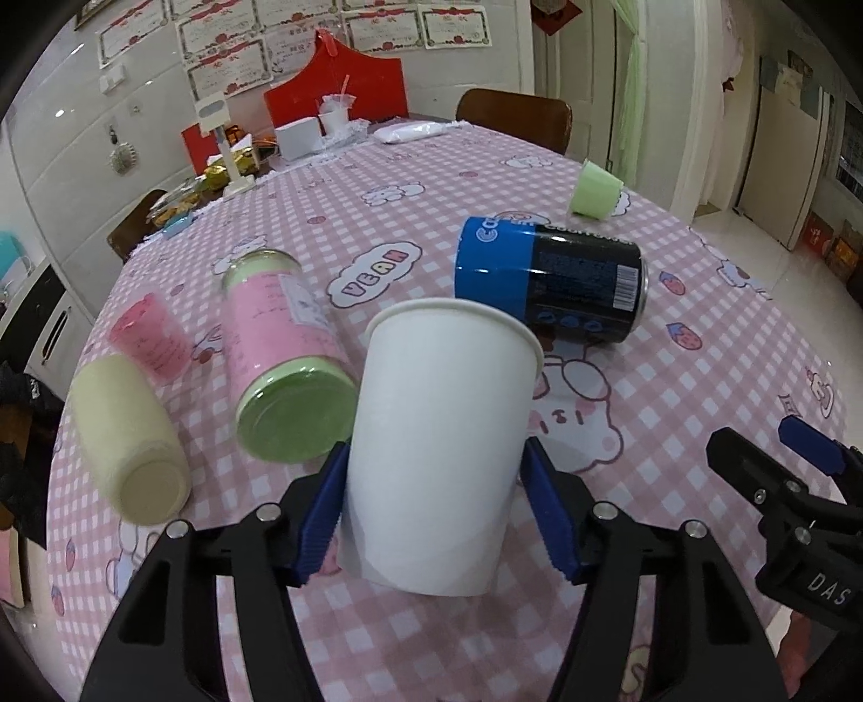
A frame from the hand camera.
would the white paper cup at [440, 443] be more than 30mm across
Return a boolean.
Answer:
true
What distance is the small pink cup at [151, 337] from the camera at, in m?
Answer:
about 0.185m
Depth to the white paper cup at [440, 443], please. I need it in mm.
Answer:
about 91mm
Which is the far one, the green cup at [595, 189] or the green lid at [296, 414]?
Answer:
the green cup
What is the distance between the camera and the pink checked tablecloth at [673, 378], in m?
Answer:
about 0.175m
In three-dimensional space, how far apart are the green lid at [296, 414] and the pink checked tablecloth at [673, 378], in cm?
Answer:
about 22.1cm
